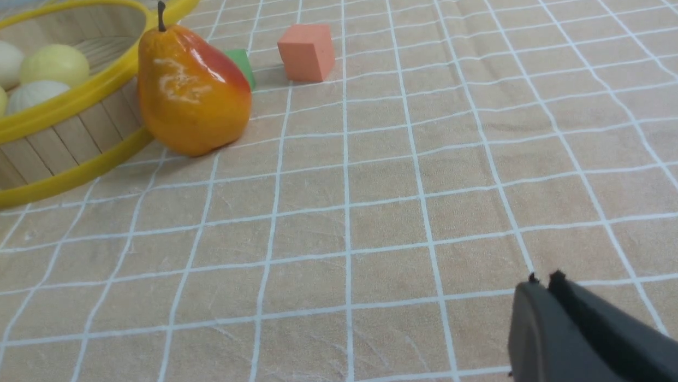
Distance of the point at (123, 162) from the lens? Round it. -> 40cm
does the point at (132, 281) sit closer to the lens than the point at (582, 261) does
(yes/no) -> No
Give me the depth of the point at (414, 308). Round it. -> 25cm
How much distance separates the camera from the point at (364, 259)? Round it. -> 29cm
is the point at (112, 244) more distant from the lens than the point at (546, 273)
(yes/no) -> Yes
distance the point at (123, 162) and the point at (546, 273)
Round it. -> 32cm
